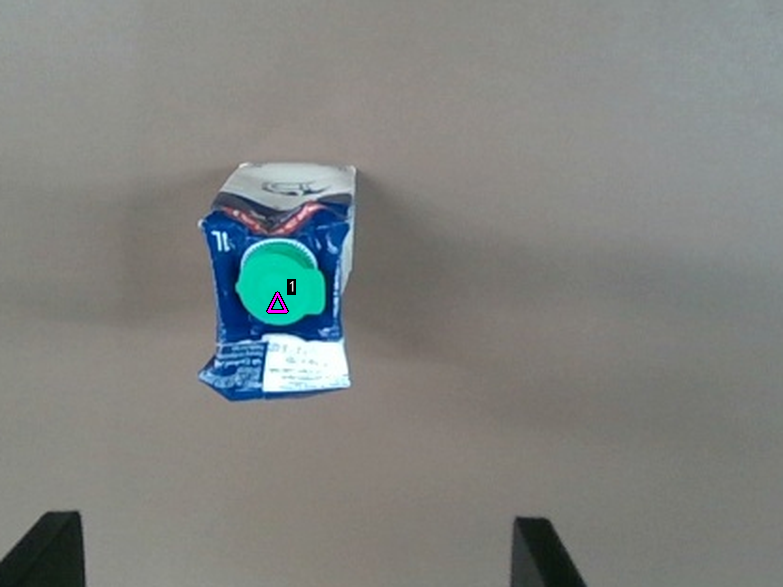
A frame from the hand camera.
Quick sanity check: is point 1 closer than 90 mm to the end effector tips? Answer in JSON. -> {"value": false}
